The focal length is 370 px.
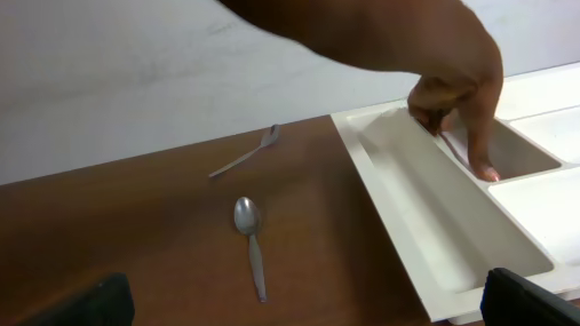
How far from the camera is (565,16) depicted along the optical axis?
596 mm

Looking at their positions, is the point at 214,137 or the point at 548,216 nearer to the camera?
the point at 548,216

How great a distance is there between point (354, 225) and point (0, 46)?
1.832 feet

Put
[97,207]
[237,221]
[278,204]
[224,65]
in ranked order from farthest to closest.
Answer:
1. [224,65]
2. [97,207]
3. [278,204]
4. [237,221]

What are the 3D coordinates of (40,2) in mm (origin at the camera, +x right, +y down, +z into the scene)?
(-345, -222, 527)

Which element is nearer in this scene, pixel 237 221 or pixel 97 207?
pixel 237 221

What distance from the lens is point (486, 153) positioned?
13.39 inches

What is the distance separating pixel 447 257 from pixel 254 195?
23.1 centimetres

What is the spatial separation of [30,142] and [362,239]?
1.833 ft

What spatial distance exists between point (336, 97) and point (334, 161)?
17.8 centimetres

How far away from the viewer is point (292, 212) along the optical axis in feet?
1.347

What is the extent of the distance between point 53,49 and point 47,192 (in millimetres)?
211

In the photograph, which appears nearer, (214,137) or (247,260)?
(247,260)

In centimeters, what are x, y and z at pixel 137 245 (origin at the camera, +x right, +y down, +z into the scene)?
(-16.5, 9.0, 41.4)

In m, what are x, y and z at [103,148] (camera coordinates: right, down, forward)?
(-0.307, -0.025, 0.627)

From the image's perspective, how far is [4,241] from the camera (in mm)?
475

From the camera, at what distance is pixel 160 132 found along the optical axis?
62.3 centimetres

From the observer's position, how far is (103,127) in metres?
0.612

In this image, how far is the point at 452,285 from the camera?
11.62 inches

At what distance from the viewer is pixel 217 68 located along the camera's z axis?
585 mm

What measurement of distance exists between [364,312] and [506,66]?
550mm

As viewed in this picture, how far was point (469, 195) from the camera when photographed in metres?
0.329

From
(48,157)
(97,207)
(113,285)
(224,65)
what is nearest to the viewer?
(113,285)
